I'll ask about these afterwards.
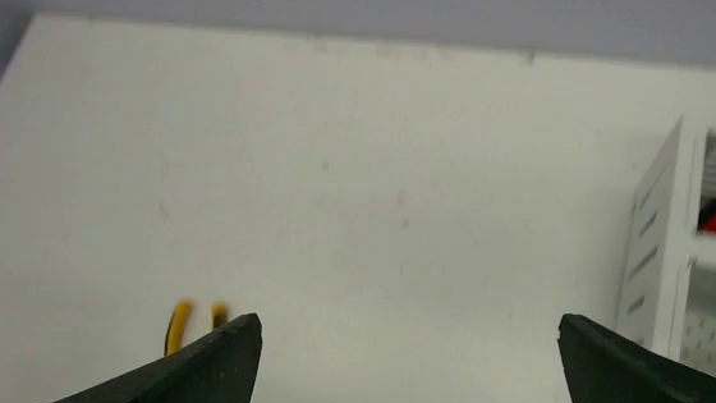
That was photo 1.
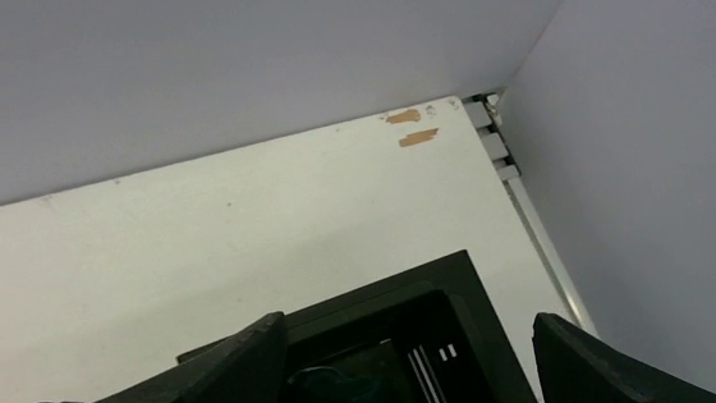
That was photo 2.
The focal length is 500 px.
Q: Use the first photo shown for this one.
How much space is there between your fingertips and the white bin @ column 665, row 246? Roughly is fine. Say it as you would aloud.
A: Twenty-two centimetres
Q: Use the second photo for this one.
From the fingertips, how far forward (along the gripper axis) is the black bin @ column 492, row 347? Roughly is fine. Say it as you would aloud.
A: One centimetre
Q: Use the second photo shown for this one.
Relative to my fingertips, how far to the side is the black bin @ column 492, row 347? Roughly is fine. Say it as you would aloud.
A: Right by three centimetres
